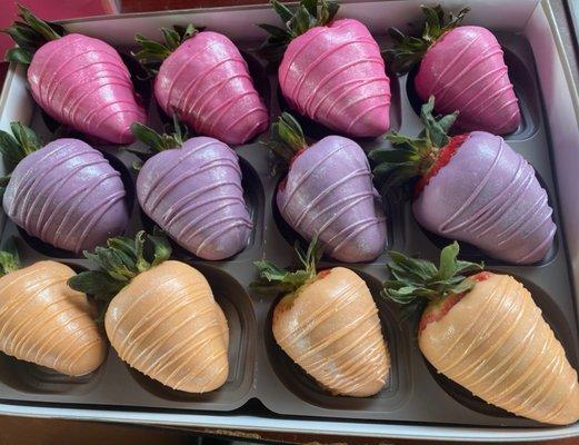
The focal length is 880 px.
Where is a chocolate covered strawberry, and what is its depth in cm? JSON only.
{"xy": [487, 336], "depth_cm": 28.0}
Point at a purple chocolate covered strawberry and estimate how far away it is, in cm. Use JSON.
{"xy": [472, 190], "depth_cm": 29.5}
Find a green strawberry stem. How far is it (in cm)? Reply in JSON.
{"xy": [120, 264], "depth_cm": 30.0}
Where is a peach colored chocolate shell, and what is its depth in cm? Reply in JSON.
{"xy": [171, 328], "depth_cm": 29.1}
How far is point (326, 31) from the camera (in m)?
0.321
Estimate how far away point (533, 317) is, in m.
0.286
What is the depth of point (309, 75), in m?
0.319
